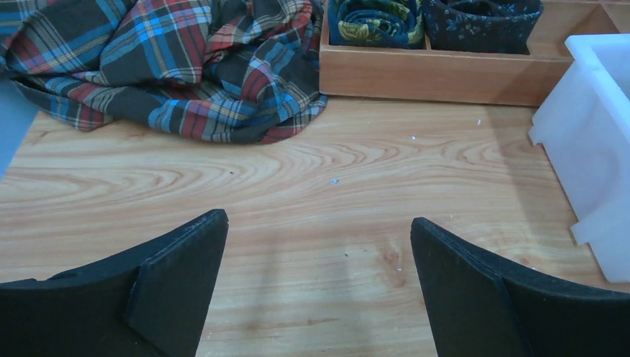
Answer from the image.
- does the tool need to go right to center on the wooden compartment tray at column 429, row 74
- yes
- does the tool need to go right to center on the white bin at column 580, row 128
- yes
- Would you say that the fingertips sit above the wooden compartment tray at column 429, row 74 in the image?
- No.
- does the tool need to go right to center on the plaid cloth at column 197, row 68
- no
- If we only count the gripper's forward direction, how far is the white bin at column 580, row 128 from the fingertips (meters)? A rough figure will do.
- The white bin at column 580, row 128: 0.10 meters.
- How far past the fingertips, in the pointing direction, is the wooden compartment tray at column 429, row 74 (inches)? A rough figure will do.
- 7 inches ahead.
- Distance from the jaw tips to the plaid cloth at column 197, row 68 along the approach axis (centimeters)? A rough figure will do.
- Close to 18 centimeters.
